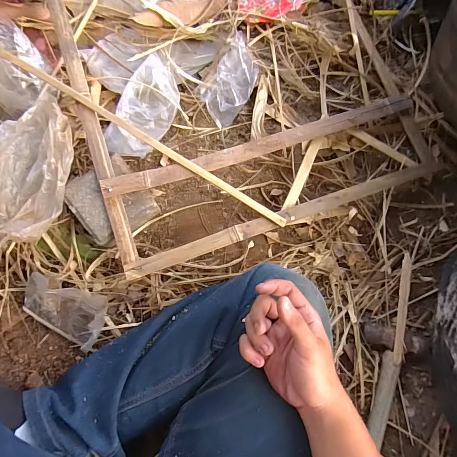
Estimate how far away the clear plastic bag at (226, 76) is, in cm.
53.4
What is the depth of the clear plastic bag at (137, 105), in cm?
51.9
